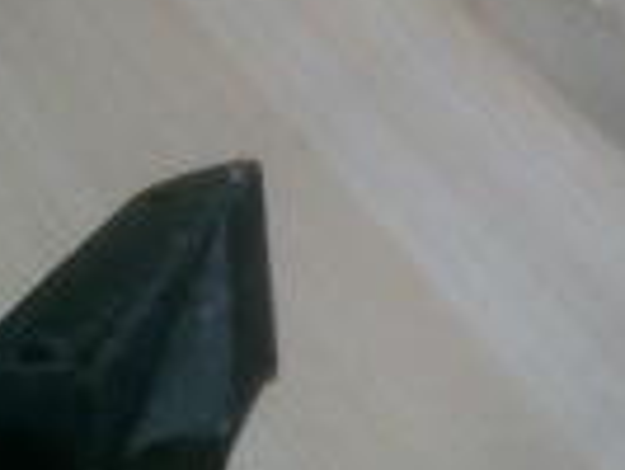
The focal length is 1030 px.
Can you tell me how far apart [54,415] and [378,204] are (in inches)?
6.39

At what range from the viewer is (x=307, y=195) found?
9.21 inches

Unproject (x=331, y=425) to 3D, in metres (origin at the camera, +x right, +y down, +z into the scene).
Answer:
(0.005, 0.036, 0.205)

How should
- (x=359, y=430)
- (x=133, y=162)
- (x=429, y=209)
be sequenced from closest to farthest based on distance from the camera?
(x=359, y=430)
(x=429, y=209)
(x=133, y=162)

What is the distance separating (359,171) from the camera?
234mm

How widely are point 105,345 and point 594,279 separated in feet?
0.50

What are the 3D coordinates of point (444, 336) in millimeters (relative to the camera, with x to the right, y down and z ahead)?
(27, 20, 208)

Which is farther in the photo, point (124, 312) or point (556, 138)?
point (556, 138)

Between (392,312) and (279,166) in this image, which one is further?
(279,166)

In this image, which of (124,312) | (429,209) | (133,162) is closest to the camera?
(124,312)

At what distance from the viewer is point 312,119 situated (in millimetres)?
245

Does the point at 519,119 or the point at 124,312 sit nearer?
the point at 124,312

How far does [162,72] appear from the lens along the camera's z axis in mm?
262

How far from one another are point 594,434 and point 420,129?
82mm

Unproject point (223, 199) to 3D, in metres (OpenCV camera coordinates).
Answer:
(-0.007, -0.003, 0.092)

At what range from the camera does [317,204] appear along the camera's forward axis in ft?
0.76

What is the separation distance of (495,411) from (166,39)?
0.13 m

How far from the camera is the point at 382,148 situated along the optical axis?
0.24 metres

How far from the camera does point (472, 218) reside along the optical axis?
221 millimetres

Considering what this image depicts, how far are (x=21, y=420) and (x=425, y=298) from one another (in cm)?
14.9

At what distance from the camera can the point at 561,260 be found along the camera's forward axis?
0.690ft

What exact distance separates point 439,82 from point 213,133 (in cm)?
5.4

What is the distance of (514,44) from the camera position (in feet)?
0.80
